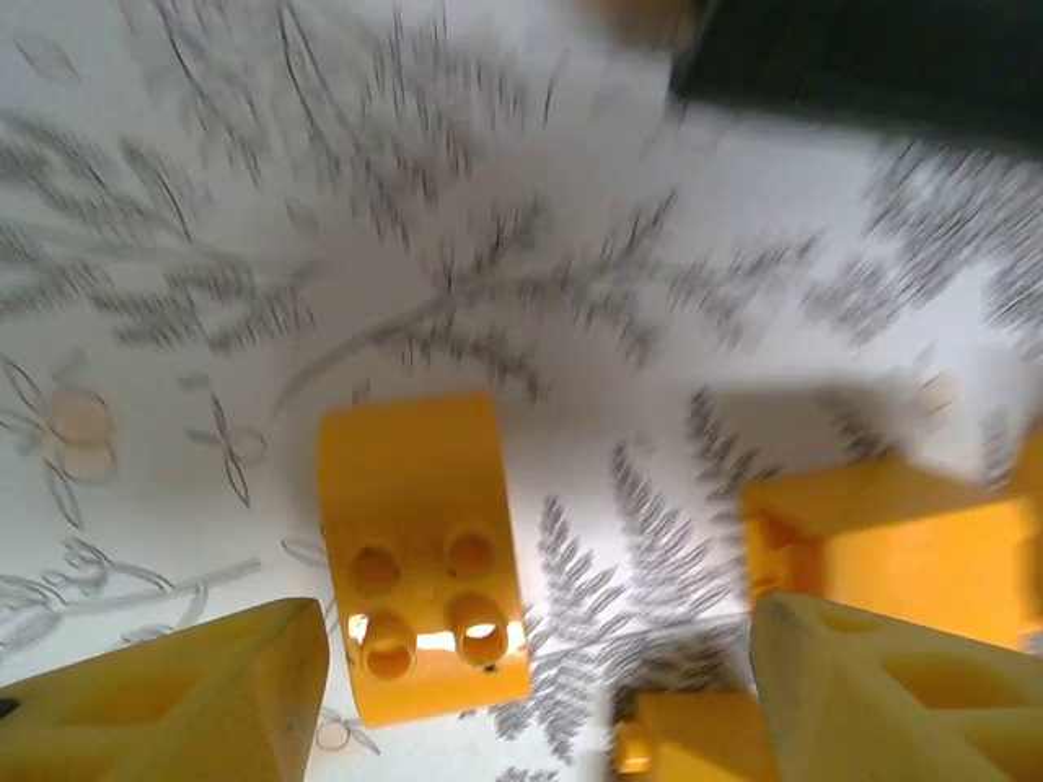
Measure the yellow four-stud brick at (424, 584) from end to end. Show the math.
Physical span ≈ 5.8 cm
Edges: (399, 401), (442, 714)
Span in the image = √((442 − 399)² + (714 − 401)²) = 316 px
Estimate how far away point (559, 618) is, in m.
0.135
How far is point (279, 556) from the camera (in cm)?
12.4
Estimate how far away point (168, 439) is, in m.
0.118
